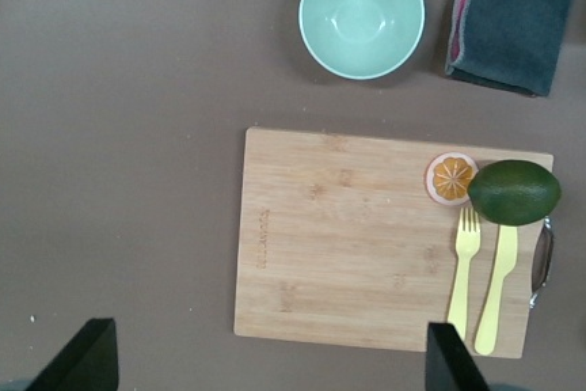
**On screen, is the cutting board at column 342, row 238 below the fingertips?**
no

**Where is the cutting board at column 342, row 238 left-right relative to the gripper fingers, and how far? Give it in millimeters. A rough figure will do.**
right 49 mm

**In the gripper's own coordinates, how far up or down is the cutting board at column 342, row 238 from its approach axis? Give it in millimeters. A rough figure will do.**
down 91 mm

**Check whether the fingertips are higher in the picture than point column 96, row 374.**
yes

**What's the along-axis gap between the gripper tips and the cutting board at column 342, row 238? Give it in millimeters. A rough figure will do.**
about 403 mm

